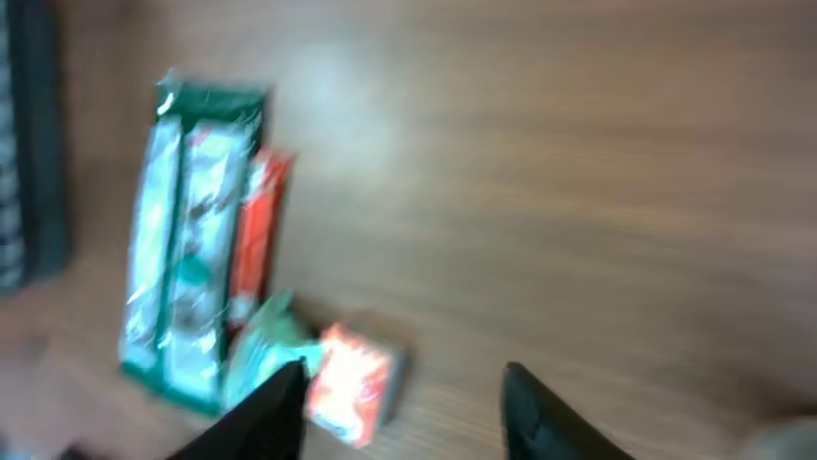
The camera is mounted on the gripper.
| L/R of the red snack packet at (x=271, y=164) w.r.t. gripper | Left. |
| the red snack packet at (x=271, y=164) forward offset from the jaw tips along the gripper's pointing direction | 25.1 centimetres. |
